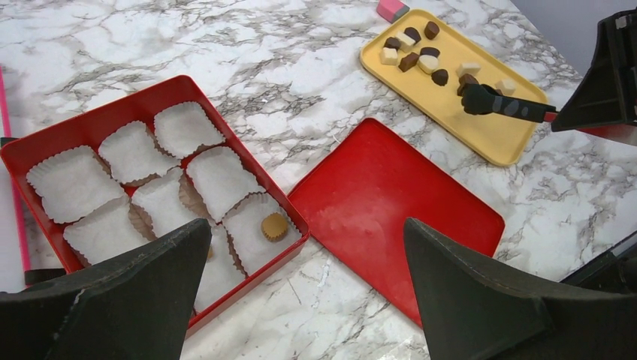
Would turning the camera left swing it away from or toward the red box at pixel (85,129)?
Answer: toward
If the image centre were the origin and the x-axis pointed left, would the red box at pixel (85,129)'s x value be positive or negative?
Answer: positive
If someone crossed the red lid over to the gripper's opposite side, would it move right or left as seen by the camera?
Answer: left
